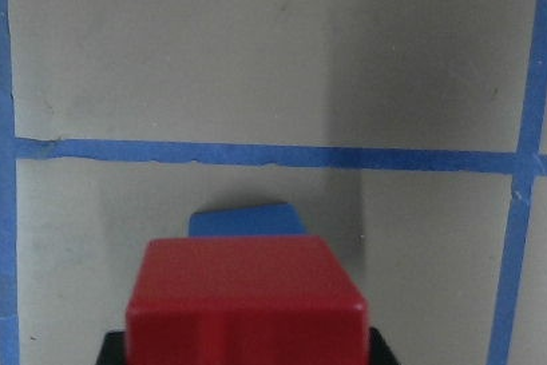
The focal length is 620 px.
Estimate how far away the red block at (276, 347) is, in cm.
12.9
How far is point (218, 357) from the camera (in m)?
0.128
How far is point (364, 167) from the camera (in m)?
0.283
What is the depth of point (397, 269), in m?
0.292
